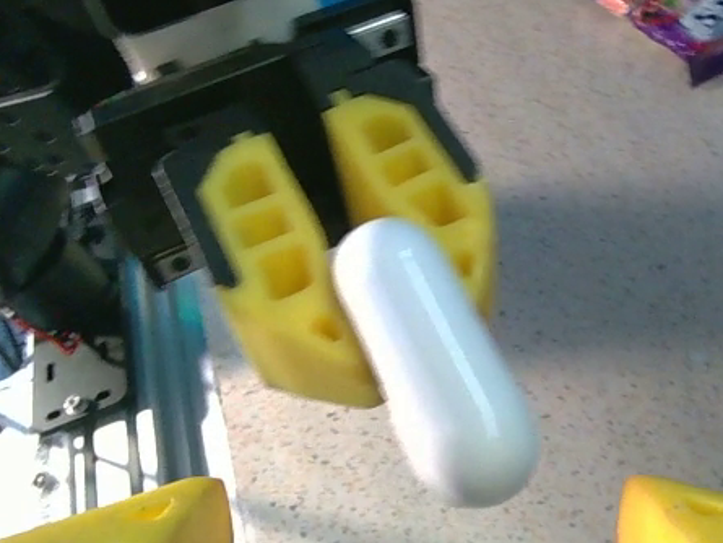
How much farther the spot at (507, 298) is than the spot at (59, 70) from the camera: 15 cm.
As the crow flies, the spot at (507, 298) to the spot at (452, 267) is 29 cm.
The estimated depth of the spot at (528, 239) from the camera is 43 cm.
Between the spot at (449, 316) and the spot at (242, 493), the more distant from the lens is the spot at (242, 493).
The spot at (452, 267) lies at roughly 13 cm from the camera.
The range from the camera to the spot at (247, 527) is 37 cm.
The distance from the spot at (242, 493) to the spot at (247, 527) is 2 cm.
